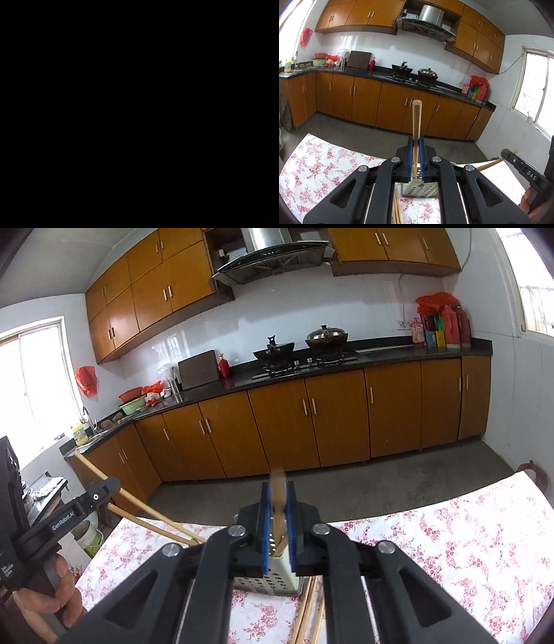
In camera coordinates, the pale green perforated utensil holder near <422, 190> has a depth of 0.23 m.
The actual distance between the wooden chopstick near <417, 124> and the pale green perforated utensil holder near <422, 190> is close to 0.23 m.
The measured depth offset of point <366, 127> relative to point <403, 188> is 1.19 m.
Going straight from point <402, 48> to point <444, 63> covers 0.78 m.
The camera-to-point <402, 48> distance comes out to 1.52 m.
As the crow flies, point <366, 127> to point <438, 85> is 1.40 m.
